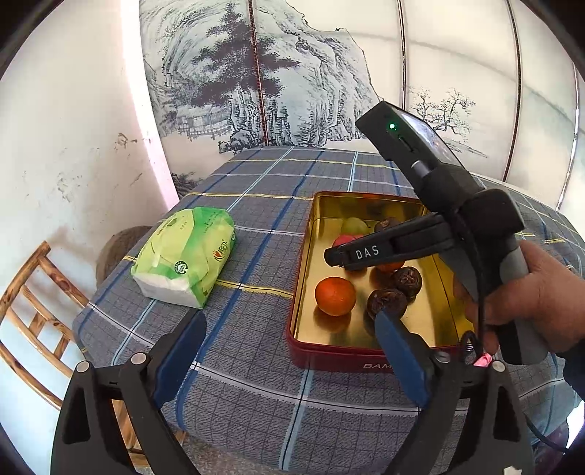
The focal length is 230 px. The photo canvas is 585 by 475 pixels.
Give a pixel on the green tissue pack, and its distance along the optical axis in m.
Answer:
(185, 254), 0.237 m

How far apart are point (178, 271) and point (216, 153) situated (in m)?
0.748

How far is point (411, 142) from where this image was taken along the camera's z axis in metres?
0.105

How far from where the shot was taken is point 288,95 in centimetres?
64.3

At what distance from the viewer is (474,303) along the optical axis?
112 mm

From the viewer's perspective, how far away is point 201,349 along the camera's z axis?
198 millimetres

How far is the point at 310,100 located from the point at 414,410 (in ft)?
2.700

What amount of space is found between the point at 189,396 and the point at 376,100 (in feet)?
2.844

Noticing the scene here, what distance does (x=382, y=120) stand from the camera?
114 mm

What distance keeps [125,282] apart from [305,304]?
27.0cm

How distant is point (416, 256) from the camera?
0.108m

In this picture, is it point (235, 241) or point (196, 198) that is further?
point (196, 198)

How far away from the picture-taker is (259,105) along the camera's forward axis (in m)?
0.679

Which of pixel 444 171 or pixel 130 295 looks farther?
pixel 130 295

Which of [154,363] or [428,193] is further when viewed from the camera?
[428,193]

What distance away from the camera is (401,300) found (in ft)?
0.652

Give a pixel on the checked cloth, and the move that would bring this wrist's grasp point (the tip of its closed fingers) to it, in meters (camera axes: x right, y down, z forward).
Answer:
(256, 263), offset (-0.045, -0.015, 0.161)

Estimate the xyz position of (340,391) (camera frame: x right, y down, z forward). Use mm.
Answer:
(42, 123, 162)

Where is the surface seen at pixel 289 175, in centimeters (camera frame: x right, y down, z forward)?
(-0.4, -17.2, 51.0)
